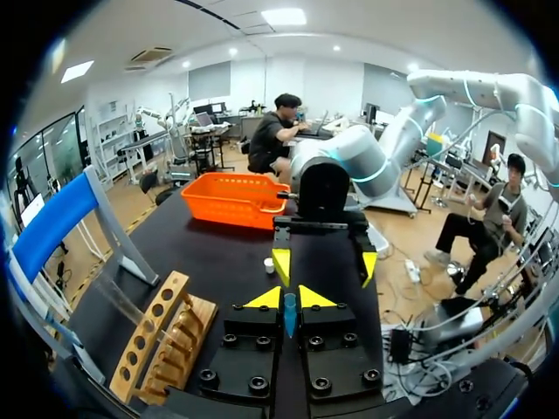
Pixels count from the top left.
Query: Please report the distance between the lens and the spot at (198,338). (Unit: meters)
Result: 0.228 m
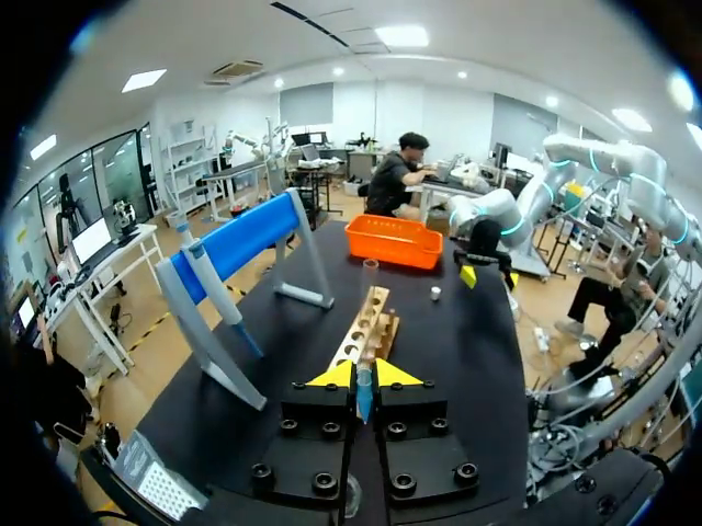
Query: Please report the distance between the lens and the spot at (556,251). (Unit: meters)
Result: 2.583 m
